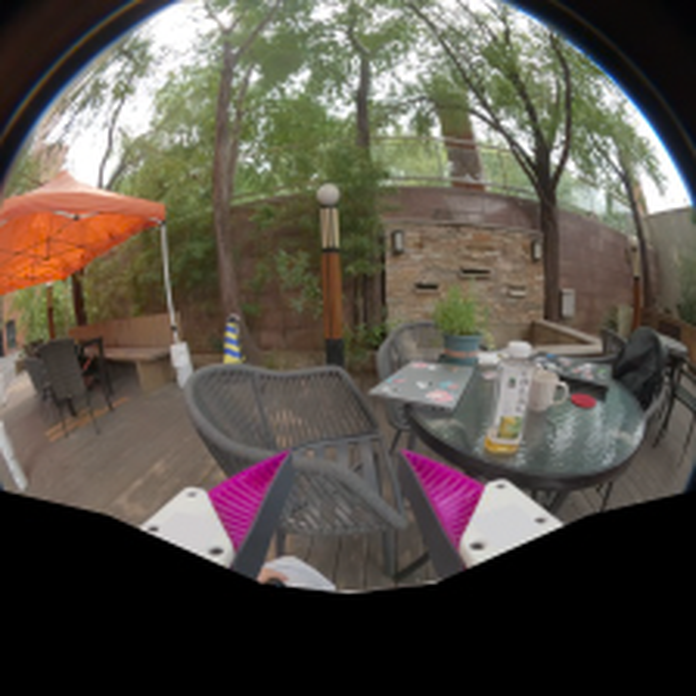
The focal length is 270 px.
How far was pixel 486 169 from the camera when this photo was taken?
2964 millimetres

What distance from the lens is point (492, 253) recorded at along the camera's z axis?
3236 mm

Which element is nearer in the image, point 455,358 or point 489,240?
point 455,358

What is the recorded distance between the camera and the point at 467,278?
11.029ft

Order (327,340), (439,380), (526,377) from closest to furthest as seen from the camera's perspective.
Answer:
1. (526,377)
2. (439,380)
3. (327,340)

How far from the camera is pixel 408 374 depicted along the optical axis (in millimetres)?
825

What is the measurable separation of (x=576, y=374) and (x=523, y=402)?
0.52 meters

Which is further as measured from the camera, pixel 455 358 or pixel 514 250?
pixel 514 250

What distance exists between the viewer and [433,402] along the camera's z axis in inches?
24.37

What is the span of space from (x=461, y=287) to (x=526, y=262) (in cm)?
115.7

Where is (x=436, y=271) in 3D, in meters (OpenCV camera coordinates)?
(1.156, -0.994, 3.399)

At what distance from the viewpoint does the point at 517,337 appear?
11.197ft

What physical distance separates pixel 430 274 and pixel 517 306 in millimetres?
1390

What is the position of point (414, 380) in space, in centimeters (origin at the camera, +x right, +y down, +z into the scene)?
(18.8, 9.9, 76.7)

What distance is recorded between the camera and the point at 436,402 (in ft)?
2.03

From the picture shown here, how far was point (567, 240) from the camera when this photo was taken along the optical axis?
282.7 cm

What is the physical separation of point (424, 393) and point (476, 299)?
10.593 ft
